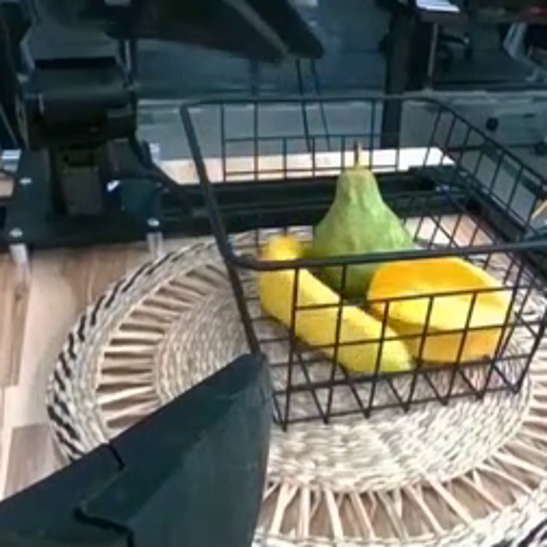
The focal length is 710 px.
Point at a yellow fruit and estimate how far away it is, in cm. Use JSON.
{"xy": [463, 320], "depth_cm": 45.3}
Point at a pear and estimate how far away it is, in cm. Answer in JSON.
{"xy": [361, 229], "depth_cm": 51.3}
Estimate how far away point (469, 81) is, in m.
3.566
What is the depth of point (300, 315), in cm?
45.2
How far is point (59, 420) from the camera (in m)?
0.406
